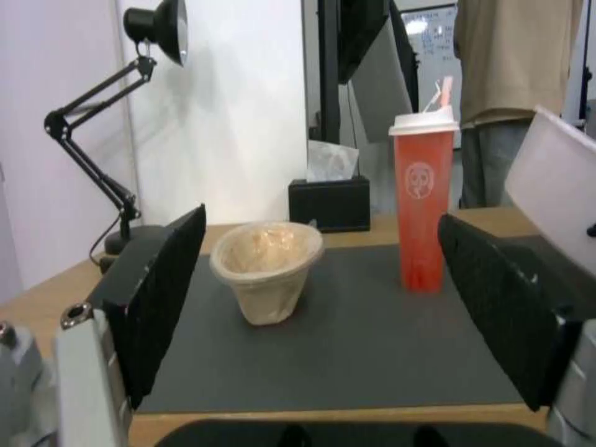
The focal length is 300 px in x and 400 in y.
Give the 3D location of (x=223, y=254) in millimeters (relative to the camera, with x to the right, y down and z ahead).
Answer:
(-99, 31, 410)

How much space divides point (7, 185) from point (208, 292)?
876mm

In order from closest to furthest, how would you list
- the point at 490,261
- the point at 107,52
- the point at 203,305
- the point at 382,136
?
the point at 490,261 < the point at 203,305 < the point at 107,52 < the point at 382,136

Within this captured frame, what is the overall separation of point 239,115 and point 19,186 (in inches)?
27.33

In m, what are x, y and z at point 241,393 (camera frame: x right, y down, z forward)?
(-0.051, 0.116, 0.273)

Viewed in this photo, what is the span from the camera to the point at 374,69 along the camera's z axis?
5.912 feet

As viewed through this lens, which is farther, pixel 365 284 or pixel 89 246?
pixel 89 246

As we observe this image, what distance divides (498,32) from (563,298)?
1301 millimetres

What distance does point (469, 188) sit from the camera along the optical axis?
4.446 feet

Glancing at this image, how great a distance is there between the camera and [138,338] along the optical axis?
0.085m

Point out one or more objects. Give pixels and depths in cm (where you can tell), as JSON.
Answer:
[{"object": "beige bowl", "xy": [267, 267]}, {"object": "red cup", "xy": [424, 205], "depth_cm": 39.7}]

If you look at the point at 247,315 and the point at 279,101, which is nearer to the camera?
the point at 247,315

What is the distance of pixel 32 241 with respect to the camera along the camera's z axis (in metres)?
0.925

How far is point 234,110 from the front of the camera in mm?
875

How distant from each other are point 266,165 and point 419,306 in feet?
1.959

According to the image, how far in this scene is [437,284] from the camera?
42.3cm

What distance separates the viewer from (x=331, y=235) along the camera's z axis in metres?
0.723

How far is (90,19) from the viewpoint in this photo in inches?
33.00
